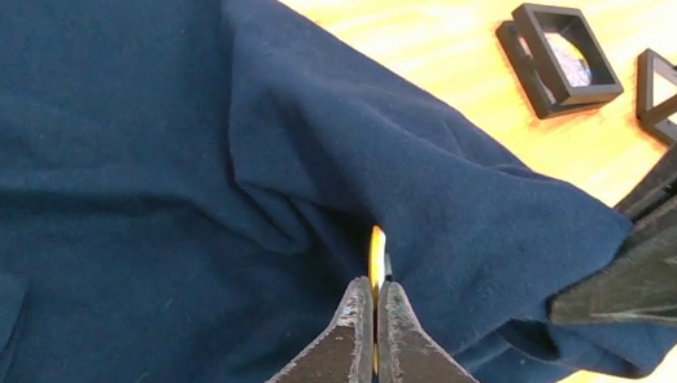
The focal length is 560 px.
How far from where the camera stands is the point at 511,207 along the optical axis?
15.3cm

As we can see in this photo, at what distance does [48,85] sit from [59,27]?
28 mm

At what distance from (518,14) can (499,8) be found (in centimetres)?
3.3

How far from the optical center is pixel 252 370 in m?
0.207

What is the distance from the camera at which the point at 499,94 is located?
0.348 meters

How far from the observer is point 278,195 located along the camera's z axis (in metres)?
0.231

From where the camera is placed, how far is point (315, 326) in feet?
0.729

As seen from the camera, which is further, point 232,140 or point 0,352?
point 232,140

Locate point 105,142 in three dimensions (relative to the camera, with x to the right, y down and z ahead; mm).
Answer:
(-89, -18, 224)

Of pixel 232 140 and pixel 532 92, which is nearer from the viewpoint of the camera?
pixel 232 140

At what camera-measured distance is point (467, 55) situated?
1.151 feet

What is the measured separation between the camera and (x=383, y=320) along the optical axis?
0.368 ft

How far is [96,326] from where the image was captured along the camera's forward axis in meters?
0.200

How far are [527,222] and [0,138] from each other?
0.600ft

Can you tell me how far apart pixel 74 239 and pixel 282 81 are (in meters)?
0.096

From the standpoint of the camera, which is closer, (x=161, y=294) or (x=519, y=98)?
(x=161, y=294)

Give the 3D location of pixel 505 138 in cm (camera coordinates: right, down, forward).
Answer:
(10.1, -3.2, 33.4)

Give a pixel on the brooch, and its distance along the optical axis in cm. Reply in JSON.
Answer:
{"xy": [376, 252], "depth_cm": 15.8}
